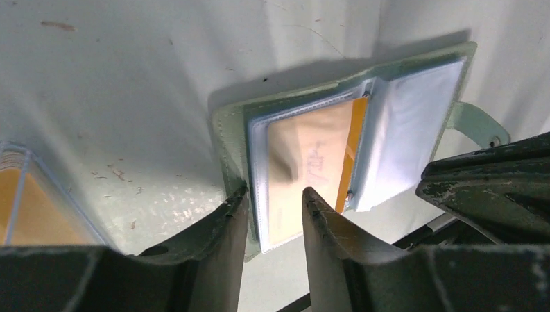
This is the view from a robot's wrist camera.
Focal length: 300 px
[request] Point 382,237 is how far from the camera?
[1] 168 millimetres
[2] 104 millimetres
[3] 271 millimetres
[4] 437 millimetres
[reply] [3] 271 millimetres
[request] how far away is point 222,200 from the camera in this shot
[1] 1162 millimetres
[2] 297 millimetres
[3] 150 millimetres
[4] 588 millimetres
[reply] [3] 150 millimetres
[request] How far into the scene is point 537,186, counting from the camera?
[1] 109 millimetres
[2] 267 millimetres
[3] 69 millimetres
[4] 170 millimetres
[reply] [1] 109 millimetres
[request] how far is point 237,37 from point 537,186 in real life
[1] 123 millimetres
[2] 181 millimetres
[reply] [1] 123 millimetres
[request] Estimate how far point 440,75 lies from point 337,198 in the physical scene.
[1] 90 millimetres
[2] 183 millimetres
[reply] [1] 90 millimetres
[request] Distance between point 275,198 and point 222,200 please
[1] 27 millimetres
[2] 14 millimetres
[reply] [1] 27 millimetres
